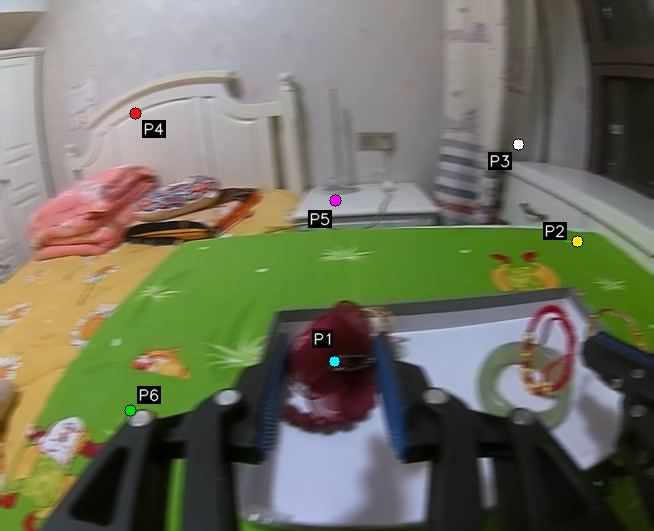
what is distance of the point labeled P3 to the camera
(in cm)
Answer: The depth is 75.6 centimetres.
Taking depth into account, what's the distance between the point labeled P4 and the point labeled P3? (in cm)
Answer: My estimate is 175.4 centimetres.
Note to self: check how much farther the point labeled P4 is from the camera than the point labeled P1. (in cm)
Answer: Approximately 109.6 centimetres.
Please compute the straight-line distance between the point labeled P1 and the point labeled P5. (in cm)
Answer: approx 111.4 centimetres
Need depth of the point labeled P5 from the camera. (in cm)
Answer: Its depth is about 117.6 centimetres.
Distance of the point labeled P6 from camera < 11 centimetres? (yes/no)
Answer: No.
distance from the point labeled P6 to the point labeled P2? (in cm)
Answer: Estimated: 65.2 centimetres.
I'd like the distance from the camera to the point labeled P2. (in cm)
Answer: Close to 38.0 centimetres.
